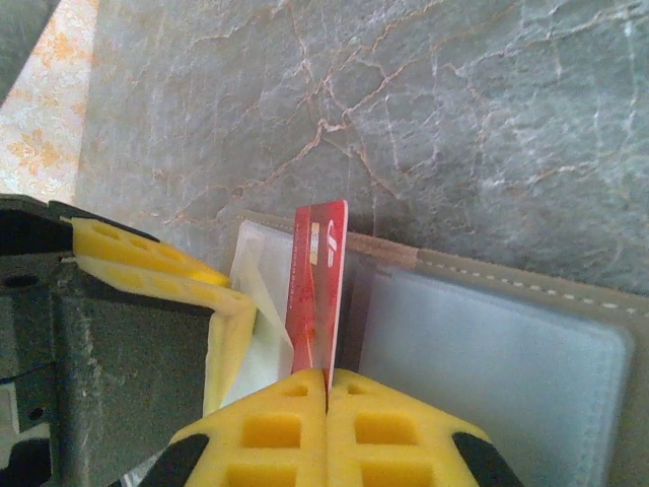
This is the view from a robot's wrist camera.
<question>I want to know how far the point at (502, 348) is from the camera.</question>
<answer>8.7 centimeters</answer>
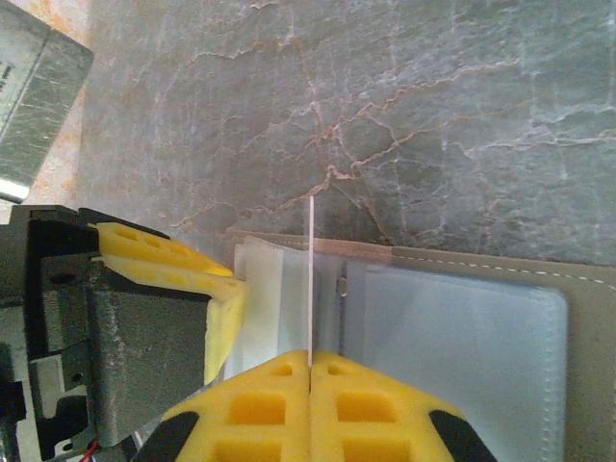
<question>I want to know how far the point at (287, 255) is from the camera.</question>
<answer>13.7 centimeters</answer>
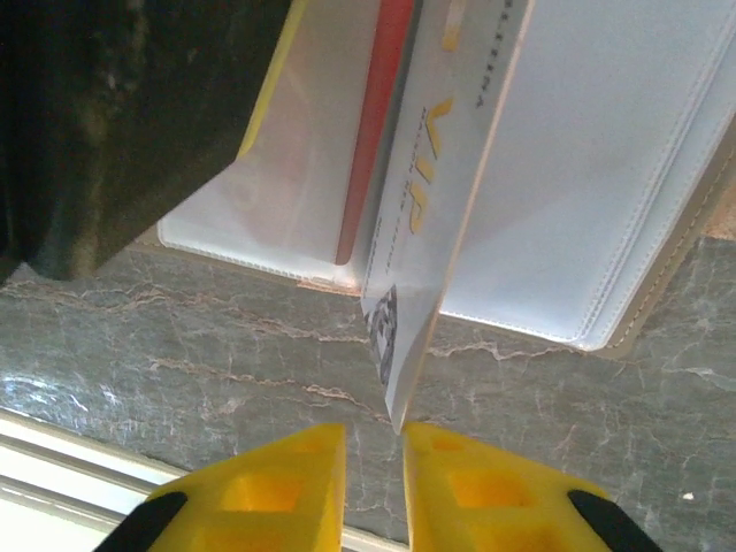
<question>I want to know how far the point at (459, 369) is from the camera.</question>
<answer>15.0 centimeters</answer>
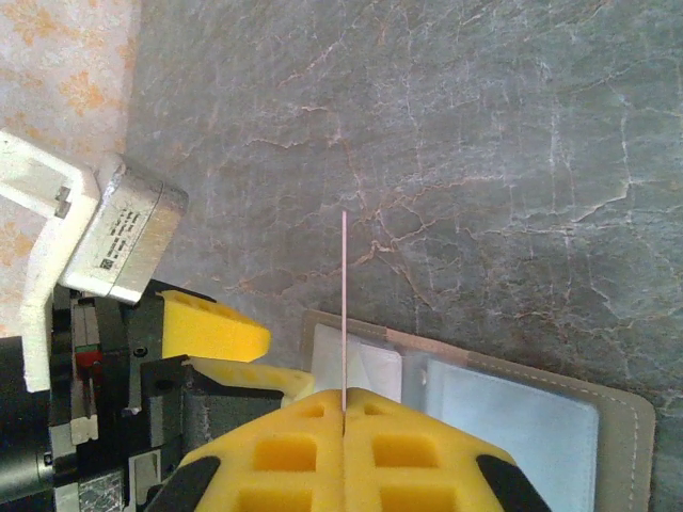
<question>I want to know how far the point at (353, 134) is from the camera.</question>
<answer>21.7 centimeters</answer>
